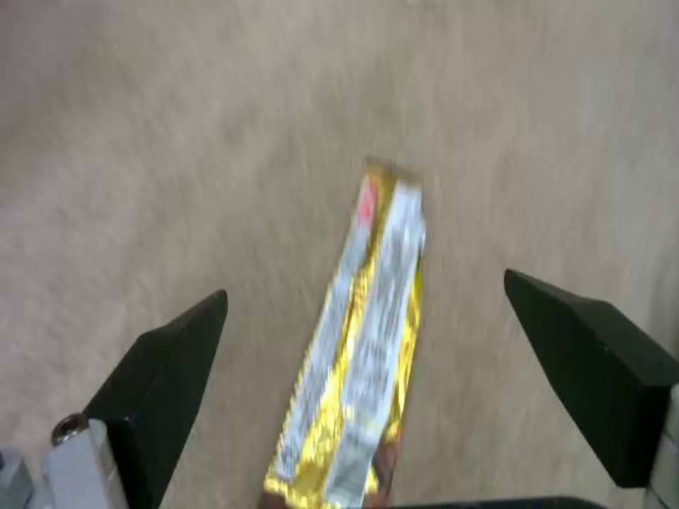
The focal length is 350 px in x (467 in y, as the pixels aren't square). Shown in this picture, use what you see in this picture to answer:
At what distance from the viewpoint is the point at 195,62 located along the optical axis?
29.8cm

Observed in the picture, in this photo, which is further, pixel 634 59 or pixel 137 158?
pixel 634 59

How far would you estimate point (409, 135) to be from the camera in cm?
29.0

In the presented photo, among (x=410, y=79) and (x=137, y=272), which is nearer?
(x=137, y=272)

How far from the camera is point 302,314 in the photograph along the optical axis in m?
0.232

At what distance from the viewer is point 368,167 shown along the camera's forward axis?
0.274 meters

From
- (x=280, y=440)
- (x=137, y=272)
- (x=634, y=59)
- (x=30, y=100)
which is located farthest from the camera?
(x=634, y=59)

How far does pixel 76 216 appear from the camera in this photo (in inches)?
9.55

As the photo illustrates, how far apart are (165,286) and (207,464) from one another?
90mm

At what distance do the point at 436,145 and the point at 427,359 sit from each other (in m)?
0.136

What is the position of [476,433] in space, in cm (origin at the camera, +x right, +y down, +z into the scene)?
(8.6, 8.6, 21.7)

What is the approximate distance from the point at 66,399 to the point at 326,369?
0.506 ft

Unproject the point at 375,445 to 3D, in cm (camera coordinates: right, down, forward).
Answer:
(2.2, 8.5, 20.2)

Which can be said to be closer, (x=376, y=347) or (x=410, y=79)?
(x=376, y=347)

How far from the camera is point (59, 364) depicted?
0.691 feet

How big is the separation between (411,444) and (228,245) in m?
0.155

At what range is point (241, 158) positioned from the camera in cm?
26.9

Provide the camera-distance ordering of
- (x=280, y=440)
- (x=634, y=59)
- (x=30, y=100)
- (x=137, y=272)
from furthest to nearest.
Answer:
(x=634, y=59), (x=30, y=100), (x=137, y=272), (x=280, y=440)

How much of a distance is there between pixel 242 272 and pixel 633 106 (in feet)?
1.225

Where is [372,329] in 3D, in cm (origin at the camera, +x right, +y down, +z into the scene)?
(2.2, 3.8, 22.4)

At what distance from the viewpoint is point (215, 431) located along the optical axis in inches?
8.07

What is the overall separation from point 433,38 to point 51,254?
0.340 metres

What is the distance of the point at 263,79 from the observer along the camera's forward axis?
298mm
